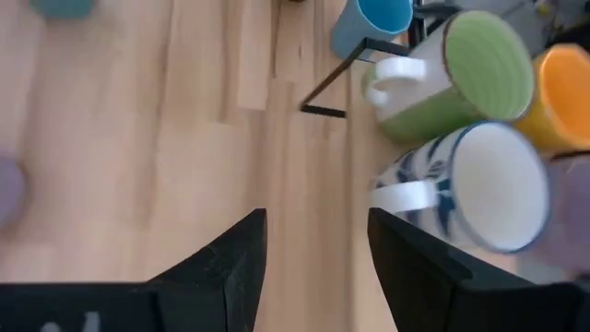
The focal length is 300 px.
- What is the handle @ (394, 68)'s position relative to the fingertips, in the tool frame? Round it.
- 6 cm to the right, 5 cm up, 13 cm forward
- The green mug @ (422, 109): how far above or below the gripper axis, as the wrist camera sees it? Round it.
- 2 cm up
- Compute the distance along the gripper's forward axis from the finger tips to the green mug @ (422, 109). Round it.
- 13 cm
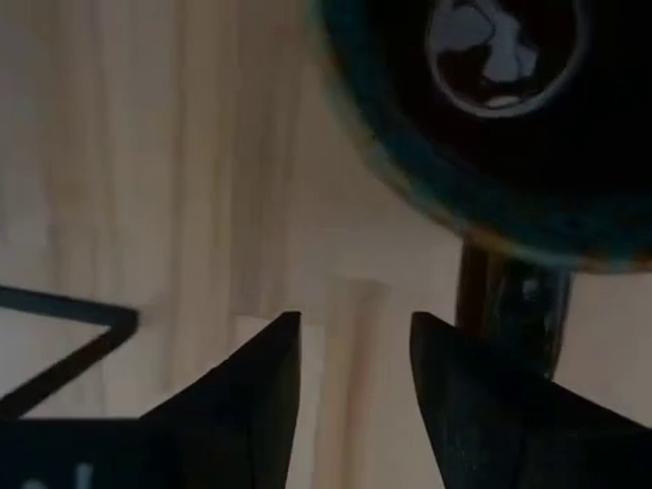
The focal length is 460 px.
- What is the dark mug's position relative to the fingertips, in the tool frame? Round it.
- 6 cm to the right, 6 cm up, 7 cm forward
